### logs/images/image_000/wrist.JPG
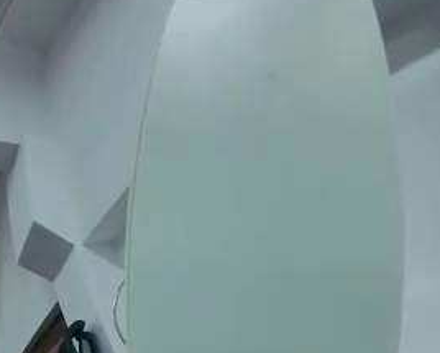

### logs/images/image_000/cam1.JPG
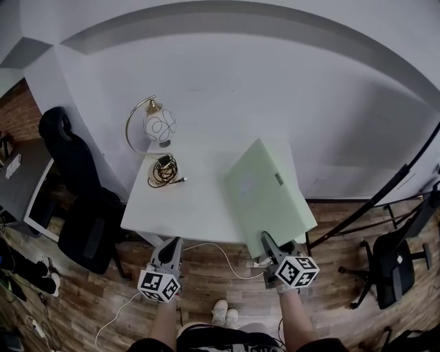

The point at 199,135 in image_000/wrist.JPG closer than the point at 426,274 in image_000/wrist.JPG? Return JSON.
{"value": true}
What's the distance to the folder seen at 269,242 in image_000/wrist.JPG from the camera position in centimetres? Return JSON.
{"value_cm": 6.3}
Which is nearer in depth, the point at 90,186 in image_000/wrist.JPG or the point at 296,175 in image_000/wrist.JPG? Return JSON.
{"value": "point at 296,175 in image_000/wrist.JPG"}
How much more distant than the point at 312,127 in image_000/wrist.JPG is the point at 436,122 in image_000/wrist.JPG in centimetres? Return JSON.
{"value_cm": 46.1}
